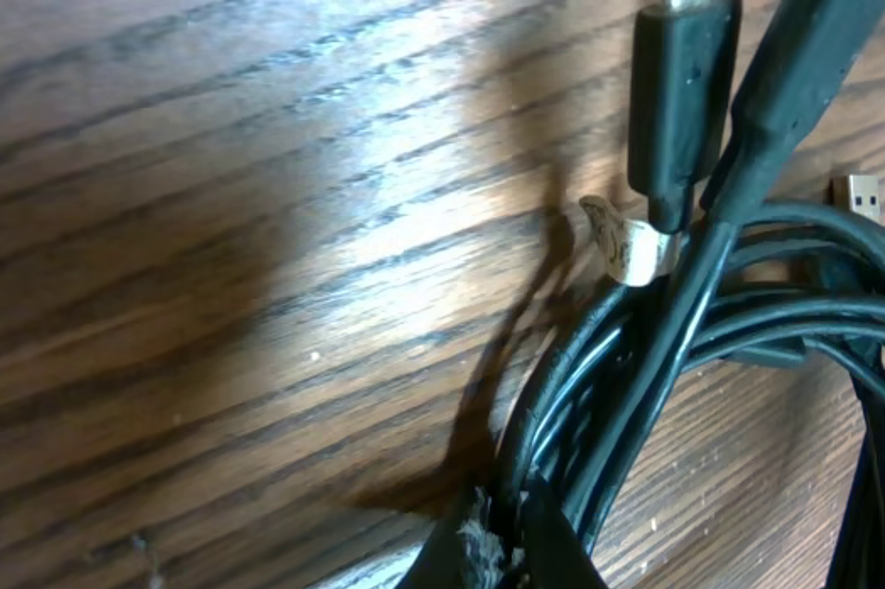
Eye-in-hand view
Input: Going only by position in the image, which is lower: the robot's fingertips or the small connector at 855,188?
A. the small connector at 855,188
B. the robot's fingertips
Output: B.
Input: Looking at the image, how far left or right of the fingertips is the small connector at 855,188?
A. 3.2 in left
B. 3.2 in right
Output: B.
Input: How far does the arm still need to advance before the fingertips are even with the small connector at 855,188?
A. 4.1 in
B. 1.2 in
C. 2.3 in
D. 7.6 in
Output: C.
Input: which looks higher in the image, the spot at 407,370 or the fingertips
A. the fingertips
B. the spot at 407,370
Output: B.
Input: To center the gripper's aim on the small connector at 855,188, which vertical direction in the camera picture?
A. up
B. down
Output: A.
